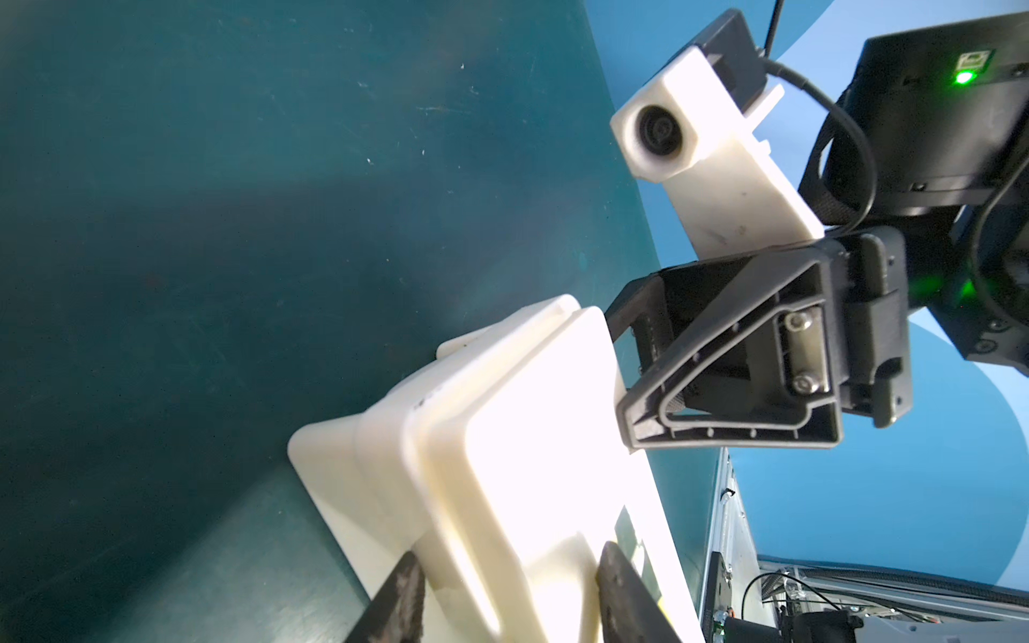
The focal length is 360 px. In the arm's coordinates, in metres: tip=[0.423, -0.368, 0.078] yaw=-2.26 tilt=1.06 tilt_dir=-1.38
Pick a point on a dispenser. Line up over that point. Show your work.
Dispenser: pixel (528, 446)
Where the gripper would land: (509, 549)
Error right in the image ≈ -0.008 m, ignoring height (the point only appears right of the landing spot because of the viewpoint)
Error up in the image ≈ 0.024 m
Image right, in the arm's axes = (cos(yaw), sin(yaw)) = (cos(-2.26), sin(-2.26)) = (-0.636, -0.772)
Image up, in the arm's axes = (-sin(yaw), cos(yaw)) = (0.772, -0.636)
Move = error right × image right + error up × image up = -0.008 × (-0.636, -0.772) + 0.024 × (0.772, -0.636) = (0.024, -0.009) m
Target = tip + move = (0.423, -0.368) + (0.024, -0.009) = (0.447, -0.377) m
Distance to move = √(0.024² + (-0.009)²) = 0.026 m
Already lined up (within 0.02 m)? 0.026 ≥ 0.02, so no
